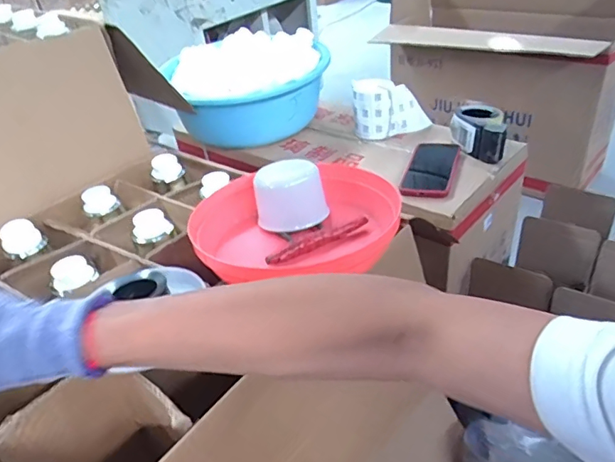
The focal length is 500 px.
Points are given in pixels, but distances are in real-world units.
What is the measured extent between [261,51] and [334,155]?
336mm

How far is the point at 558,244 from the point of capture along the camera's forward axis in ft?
3.08

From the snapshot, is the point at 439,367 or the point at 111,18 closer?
the point at 439,367

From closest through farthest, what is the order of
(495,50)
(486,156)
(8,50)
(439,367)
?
(439,367)
(8,50)
(486,156)
(495,50)

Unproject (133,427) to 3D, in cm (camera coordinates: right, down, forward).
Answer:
(-17.3, 19.5, 49.8)

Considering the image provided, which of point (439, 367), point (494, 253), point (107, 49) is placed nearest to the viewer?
point (439, 367)

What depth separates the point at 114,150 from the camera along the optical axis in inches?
31.09

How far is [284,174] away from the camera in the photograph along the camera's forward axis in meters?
0.59

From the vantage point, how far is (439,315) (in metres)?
0.29

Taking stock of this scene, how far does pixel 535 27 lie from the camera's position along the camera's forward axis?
76.75 inches

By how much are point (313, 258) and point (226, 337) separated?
25.6 centimetres

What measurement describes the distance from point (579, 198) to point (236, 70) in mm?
781

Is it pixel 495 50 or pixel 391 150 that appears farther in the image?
pixel 495 50

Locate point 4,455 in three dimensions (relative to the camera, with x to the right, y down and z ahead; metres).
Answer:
(-0.241, 0.179, 0.400)

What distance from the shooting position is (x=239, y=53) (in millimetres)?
1147

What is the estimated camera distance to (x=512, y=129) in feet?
5.61

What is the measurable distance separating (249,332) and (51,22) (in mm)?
716

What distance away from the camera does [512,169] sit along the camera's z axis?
89.2 cm

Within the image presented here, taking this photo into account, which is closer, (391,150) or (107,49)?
(107,49)

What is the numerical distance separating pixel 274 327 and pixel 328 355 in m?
0.04

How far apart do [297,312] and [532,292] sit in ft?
2.09

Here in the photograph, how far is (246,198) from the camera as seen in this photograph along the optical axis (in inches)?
24.85

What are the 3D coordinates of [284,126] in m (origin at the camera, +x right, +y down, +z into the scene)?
(-0.047, -0.217, 1.046)
